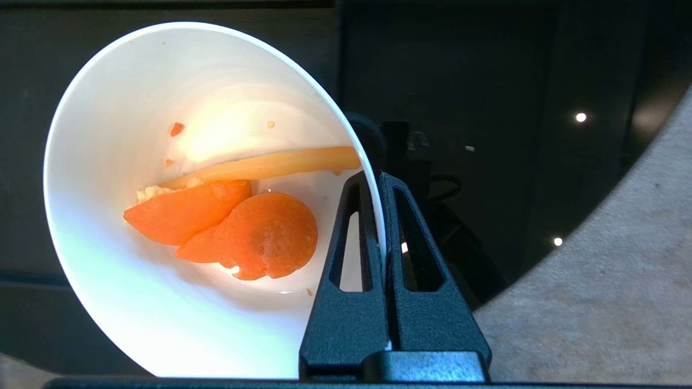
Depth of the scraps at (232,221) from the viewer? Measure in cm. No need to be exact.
14 cm.
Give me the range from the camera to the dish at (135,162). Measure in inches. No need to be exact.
6 in.
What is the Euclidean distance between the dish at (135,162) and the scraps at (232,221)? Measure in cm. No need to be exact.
5 cm.
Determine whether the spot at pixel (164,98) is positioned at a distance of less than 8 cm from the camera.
No.
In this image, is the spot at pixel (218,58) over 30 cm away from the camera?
No.
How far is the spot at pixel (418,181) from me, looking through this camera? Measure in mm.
278 mm.
